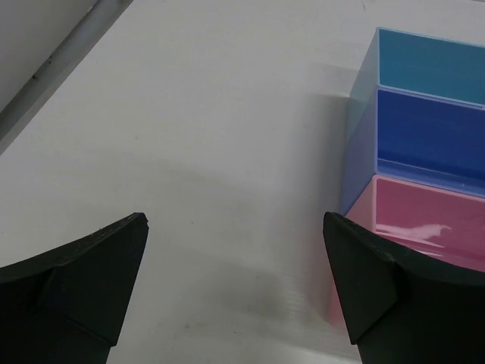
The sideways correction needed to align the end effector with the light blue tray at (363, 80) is 0.10 m to the right.
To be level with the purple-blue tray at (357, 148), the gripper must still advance 0.07 m.
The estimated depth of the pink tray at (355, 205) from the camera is 0.18 m.
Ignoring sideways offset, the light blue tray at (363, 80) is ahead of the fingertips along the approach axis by 0.13 m.
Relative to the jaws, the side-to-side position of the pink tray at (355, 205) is 0.07 m to the right.
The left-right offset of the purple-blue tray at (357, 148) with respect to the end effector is 0.09 m to the right.
